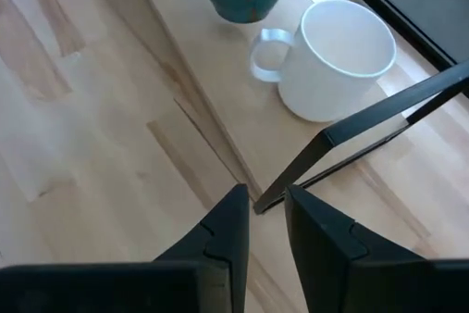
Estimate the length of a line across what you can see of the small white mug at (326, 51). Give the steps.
Physical size ≈ 11.1 cm
Opposite edges: (282, 99), (366, 8)
Size in pixels = sqrt((366 - 282)^2 + (99 - 8)^2) = 124 px
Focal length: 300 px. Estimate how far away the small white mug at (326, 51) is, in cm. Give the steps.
Depth = focal length * physical size / size in pixels = 300 * 11.1 / 124 = 26.9 cm
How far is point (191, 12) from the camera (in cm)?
35.4
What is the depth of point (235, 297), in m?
0.065
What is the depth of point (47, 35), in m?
0.358
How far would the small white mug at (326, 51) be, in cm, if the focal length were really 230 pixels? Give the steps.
Depth = focal length * physical size / size in pixels = 230 * 11.1 / 124 = 20.6 cm
